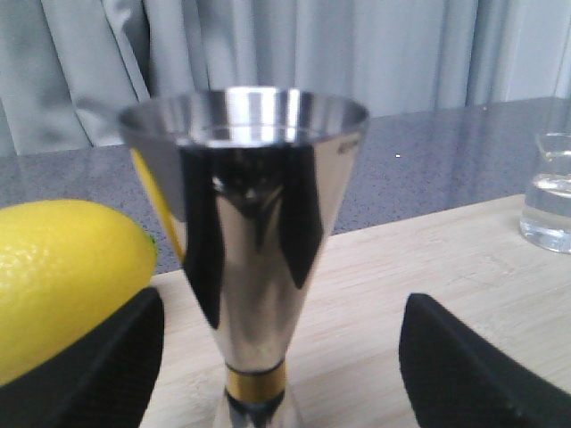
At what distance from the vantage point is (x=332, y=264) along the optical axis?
24.8 cm

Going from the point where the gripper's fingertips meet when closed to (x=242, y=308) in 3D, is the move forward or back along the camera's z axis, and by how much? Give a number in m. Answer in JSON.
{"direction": "back", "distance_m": 0.032}

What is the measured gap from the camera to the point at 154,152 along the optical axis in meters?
0.067

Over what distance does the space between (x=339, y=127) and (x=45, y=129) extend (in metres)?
0.486

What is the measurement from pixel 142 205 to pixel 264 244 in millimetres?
314

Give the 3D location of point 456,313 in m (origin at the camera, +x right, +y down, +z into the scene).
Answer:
(0.080, 0.055, 0.209)

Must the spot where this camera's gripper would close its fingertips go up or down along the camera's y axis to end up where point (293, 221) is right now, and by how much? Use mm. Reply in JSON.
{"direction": "up", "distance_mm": 29}

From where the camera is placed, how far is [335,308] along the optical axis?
0.697 feet

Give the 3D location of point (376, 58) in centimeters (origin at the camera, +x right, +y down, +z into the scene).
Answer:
(13.1, -19.8, 63.5)

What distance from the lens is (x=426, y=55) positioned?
649mm

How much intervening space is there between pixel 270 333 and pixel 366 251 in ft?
0.579

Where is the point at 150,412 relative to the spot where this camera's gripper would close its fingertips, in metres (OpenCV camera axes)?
(-0.048, 0.044, 0.042)

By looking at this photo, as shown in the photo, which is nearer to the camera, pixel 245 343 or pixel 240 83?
pixel 245 343

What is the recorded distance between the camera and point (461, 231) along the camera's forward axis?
28.4 cm

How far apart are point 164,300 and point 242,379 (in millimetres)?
128

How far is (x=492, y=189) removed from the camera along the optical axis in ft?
1.297

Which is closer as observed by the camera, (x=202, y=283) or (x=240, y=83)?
(x=202, y=283)

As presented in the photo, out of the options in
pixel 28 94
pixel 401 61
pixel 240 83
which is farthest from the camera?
pixel 401 61

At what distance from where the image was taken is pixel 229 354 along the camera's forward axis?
3.81 inches

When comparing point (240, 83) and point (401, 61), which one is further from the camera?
point (401, 61)

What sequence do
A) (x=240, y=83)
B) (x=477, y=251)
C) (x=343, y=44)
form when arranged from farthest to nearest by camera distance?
(x=343, y=44), (x=240, y=83), (x=477, y=251)

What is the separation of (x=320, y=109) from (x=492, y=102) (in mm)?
749

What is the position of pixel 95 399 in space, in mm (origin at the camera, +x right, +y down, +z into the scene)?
(-32, 34, 75)

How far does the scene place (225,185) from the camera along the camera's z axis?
0.065 meters

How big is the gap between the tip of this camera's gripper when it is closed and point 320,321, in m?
0.092

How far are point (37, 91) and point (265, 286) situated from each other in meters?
0.481

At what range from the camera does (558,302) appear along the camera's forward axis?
0.216 m
